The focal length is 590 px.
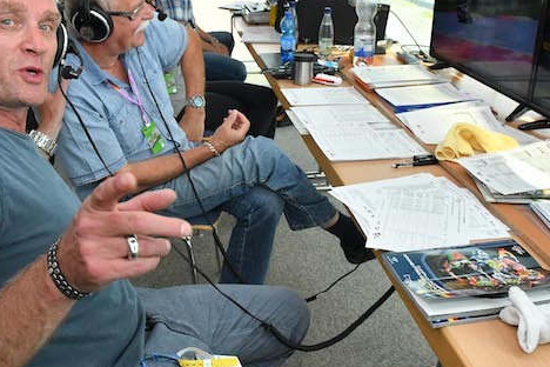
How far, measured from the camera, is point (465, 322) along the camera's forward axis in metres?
0.97

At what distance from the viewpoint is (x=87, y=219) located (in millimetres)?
642

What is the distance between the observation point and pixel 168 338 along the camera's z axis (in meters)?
1.19

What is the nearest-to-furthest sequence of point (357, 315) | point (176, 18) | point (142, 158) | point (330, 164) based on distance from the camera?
point (330, 164) → point (142, 158) → point (357, 315) → point (176, 18)

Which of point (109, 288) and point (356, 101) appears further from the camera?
point (356, 101)

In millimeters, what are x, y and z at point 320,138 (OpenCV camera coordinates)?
(131, -133, 1704)

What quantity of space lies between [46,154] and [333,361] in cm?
111

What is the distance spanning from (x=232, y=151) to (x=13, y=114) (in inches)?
35.9

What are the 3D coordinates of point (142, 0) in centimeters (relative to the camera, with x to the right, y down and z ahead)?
(-41, -56, 176)

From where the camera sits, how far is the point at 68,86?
1648 mm

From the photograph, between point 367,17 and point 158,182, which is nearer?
point 158,182

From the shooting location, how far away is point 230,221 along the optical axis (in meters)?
2.82

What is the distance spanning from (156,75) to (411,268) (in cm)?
124

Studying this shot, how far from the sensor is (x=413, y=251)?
113 cm

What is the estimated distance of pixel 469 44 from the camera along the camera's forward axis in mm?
2119

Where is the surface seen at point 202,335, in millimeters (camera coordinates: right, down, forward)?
(-161, 336, 1312)

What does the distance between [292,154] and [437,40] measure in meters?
1.31

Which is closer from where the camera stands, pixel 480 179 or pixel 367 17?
pixel 480 179

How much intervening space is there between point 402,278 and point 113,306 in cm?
51

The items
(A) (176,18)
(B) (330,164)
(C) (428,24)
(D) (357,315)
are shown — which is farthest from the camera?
(A) (176,18)

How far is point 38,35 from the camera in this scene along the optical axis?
104 centimetres

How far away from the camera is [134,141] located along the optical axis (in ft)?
5.90

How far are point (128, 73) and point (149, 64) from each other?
0.46 feet
